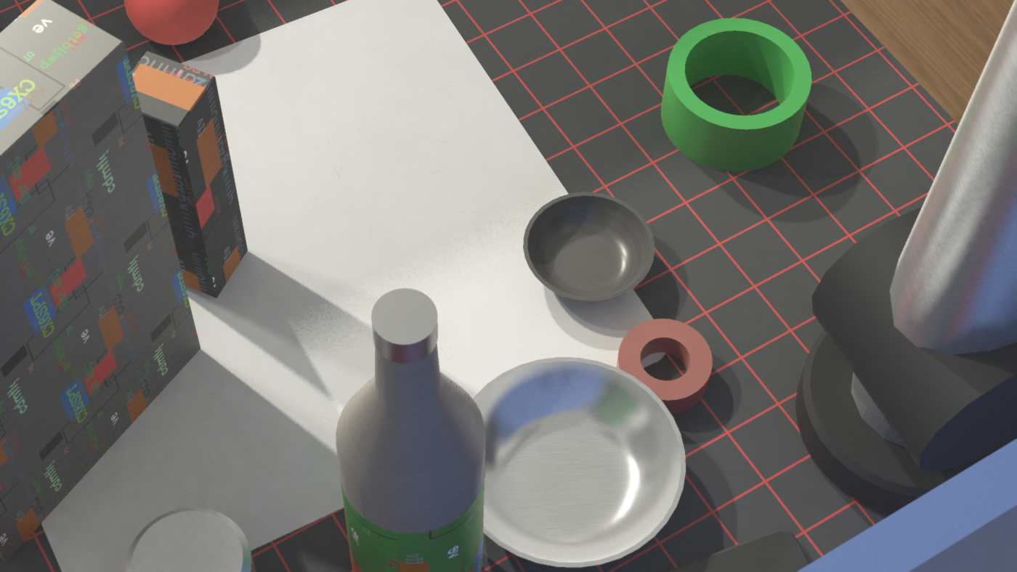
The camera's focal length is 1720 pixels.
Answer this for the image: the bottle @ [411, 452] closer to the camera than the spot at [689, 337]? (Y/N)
Y.
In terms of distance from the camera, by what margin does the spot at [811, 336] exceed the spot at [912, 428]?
15.5 cm.
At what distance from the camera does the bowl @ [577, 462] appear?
106.8 cm.
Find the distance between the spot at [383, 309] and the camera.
77.7 cm.
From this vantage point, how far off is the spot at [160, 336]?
105.2 cm.
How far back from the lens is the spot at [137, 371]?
104.9 cm.
